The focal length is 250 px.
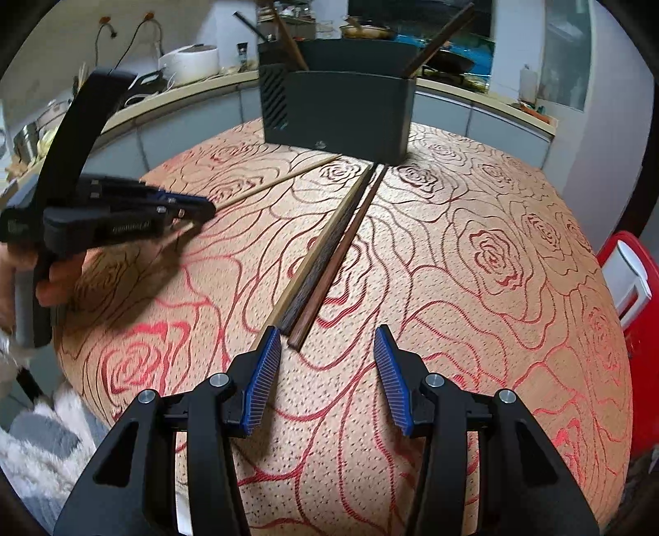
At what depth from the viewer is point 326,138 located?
0.303 meters

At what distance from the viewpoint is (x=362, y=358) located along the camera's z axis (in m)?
0.125

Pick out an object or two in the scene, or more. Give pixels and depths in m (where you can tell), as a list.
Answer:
- holder (341, 111): 0.267 m
- chopstick (280, 180): 0.255 m
- rice cooker (190, 62)
- rose-patterned tablecloth (494, 256): 0.182 m

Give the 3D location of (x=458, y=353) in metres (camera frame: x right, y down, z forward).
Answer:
(0.074, 0.047, 0.124)

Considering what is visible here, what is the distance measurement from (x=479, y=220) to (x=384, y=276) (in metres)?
0.136

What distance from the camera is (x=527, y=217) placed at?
9.17 inches

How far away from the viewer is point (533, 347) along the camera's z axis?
0.400 ft

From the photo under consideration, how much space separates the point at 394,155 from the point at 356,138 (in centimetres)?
5.2

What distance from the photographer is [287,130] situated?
31.9cm

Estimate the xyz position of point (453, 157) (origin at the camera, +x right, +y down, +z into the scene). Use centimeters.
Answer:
(19.9, -17.9, 33.8)

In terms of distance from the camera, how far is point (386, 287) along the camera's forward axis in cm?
15.8

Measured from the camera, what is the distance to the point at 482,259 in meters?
0.178

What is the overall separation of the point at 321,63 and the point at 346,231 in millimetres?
261

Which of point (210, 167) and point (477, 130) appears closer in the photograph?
point (210, 167)

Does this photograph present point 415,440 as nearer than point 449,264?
Yes

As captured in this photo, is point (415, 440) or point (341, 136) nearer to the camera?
point (415, 440)

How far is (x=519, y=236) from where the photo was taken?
20.3 cm

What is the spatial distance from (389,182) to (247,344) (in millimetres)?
216
